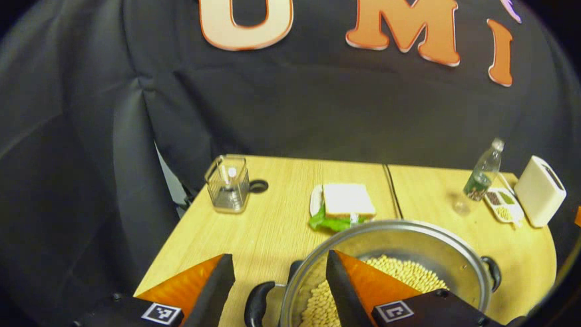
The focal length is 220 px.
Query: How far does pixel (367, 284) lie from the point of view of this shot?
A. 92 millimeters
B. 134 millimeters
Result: A.
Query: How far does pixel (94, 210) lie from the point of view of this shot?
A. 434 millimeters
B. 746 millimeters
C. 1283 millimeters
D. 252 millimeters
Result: A.
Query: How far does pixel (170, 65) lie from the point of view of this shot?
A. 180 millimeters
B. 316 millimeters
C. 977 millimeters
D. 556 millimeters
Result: D.
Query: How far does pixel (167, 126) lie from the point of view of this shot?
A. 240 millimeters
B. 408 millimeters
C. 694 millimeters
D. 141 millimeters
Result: C.
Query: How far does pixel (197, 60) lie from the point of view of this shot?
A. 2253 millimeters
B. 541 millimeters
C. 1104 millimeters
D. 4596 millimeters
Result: B.
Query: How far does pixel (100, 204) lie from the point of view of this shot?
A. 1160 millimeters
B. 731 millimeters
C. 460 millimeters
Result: C.
